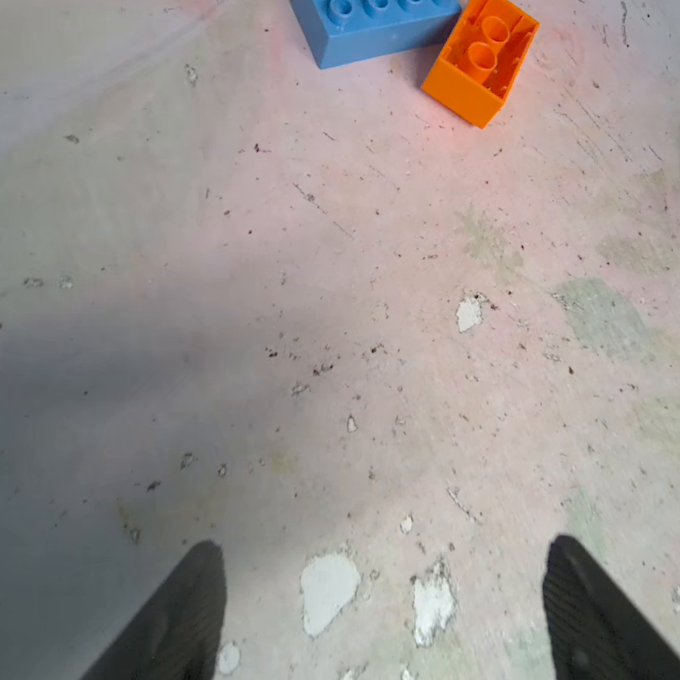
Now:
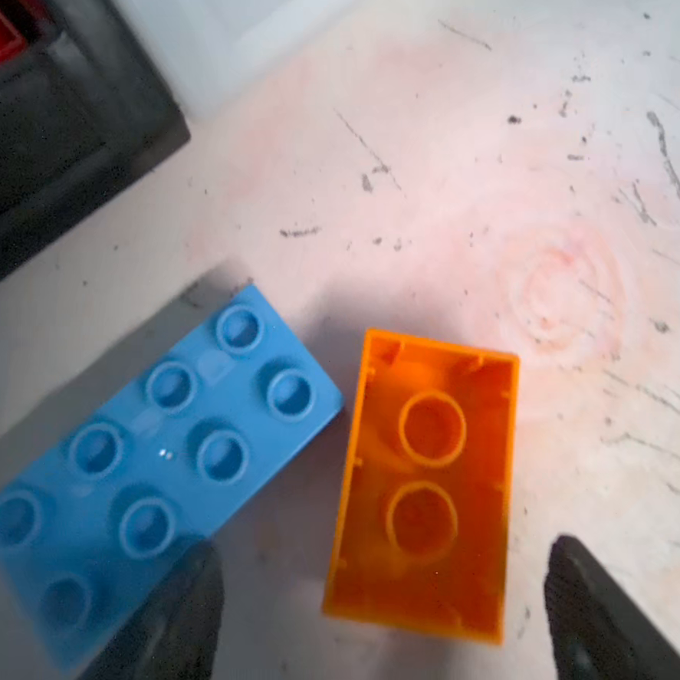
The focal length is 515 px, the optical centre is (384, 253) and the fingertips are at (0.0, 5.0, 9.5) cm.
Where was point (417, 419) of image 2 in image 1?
[491, 23]
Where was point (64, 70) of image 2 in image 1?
out of view
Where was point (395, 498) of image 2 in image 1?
[476, 41]
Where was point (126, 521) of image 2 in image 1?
out of view
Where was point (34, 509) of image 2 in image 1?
out of view
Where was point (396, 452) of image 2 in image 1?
[479, 29]
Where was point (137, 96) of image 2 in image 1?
out of view
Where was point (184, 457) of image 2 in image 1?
out of view
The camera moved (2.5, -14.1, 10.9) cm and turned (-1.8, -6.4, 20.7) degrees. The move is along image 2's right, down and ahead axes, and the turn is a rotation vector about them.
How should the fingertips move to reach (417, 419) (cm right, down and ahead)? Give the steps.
Match in image 1: (491, 23)
Lens distortion: small, but non-square pixels can throw off triangulation
Depth by eye ≈ 10.2 cm
Right of the camera ≈ 0.7 cm
Down from the camera ≈ 3.1 cm
Offset = (right, down, depth) - fingertips = (0.7, 3.1, 10.2) - (0.0, 5.0, 9.5) = (0.7, -1.9, 0.7) cm
Would the fingertips close on that exact spot? maybe
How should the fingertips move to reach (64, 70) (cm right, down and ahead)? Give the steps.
Match in image 1: out of view, so can't triangulate
Depth by eye ≈ 9.1 cm
Right of the camera = (x - centre x) · depth / focal length = (64 - 384) · 9.1 / 515 = -5.7 cm
Down from the camera = (y - centre y) · depth / focal length = (70 - 253) · 9.1 / 515 = -3.2 cm
Offset = (right, down, depth) - fingertips = (-5.7, -3.2, 9.1) - (0.0, 5.0, 9.5) = (-5.7, -8.2, -0.4) cm
Would the fingertips close on that exact spot? no
